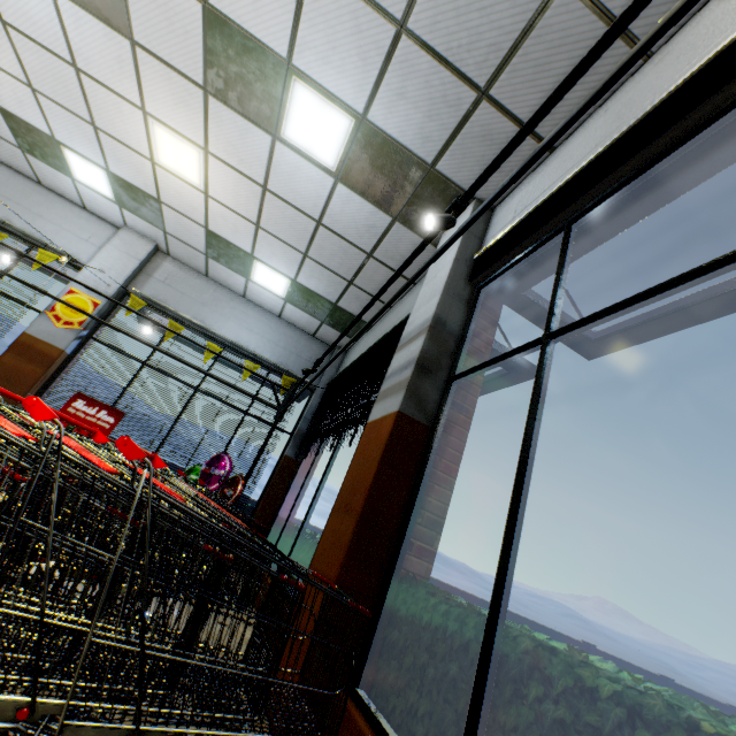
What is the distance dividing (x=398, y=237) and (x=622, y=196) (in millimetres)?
3036

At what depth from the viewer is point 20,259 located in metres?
7.04

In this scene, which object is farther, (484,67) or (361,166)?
(361,166)

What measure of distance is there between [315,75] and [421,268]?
9.15ft

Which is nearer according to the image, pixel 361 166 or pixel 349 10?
pixel 349 10

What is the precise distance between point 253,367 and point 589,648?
22846 mm

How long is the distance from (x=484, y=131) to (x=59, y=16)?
503 centimetres

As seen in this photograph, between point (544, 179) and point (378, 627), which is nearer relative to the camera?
point (378, 627)

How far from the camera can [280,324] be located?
858cm

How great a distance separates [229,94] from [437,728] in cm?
586

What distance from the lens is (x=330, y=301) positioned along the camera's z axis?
7.24 m

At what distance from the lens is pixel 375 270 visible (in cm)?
596

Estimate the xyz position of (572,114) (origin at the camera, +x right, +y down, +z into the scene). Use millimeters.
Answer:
(804, -999, 1450)

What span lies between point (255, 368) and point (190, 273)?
2.62 m

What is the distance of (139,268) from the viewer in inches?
300

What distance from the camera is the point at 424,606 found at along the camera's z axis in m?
2.30

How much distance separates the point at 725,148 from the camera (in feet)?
7.05

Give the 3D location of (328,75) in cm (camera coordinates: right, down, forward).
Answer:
(-40, -294, 370)

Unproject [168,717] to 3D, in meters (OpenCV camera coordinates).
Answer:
(-0.57, 1.00, 1.05)

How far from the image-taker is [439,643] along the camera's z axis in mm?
2051

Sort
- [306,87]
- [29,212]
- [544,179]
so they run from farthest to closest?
[29,212] > [306,87] > [544,179]

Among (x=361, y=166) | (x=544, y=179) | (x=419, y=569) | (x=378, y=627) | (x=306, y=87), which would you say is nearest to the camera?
(x=378, y=627)

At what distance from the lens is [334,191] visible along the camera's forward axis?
4.91 metres
